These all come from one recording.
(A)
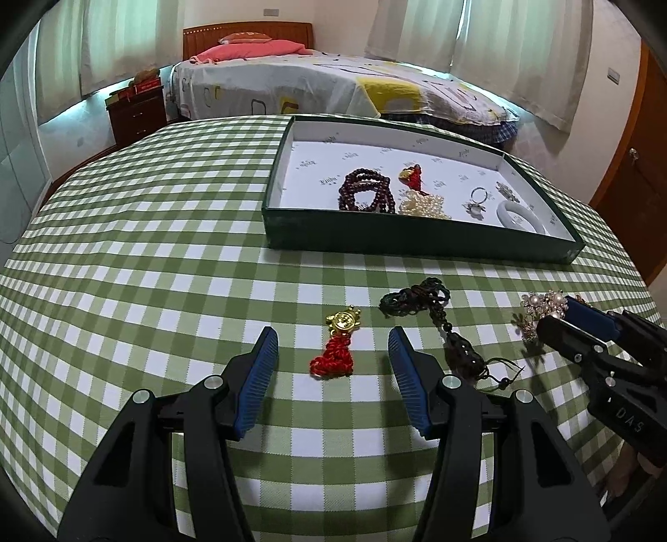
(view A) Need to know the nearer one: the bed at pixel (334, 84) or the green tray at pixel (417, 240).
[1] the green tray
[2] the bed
1
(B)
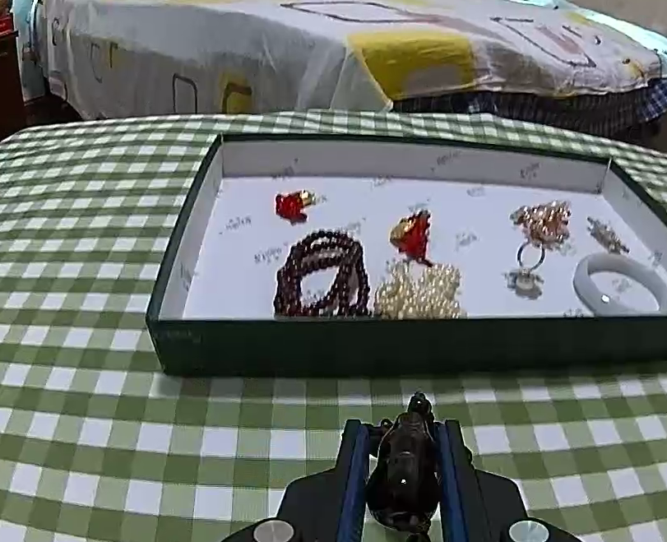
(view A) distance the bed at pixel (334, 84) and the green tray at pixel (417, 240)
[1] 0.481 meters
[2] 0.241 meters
1
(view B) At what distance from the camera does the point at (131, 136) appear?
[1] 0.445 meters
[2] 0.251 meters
1
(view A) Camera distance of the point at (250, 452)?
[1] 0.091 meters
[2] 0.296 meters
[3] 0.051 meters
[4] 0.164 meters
1
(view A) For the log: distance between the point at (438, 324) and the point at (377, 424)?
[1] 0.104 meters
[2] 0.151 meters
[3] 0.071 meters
3
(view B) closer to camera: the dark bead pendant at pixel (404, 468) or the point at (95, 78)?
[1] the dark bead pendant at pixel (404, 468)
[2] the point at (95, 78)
1
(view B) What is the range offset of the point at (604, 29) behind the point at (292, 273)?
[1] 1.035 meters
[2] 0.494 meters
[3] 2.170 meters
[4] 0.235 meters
1
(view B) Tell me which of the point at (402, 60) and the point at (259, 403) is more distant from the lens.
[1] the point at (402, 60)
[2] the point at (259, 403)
1
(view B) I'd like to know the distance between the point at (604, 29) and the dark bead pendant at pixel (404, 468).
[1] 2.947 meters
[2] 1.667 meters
2
